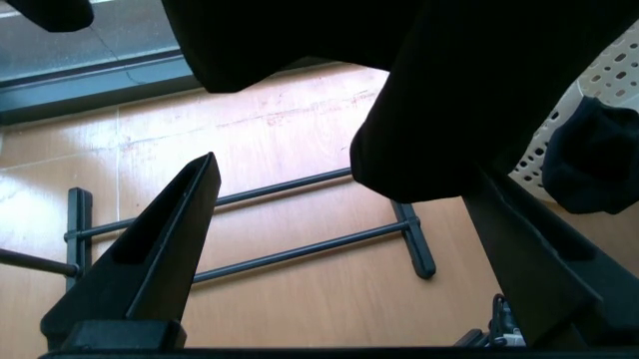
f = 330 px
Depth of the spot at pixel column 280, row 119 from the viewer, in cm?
~94.7 centimeters

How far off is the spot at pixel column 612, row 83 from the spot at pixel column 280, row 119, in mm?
~880 millimeters

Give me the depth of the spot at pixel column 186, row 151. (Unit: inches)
~35.2 inches

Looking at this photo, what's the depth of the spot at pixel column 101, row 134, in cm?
~90.9 centimeters

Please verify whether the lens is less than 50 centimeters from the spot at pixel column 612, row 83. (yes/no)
no

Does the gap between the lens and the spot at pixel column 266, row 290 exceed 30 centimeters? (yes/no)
yes

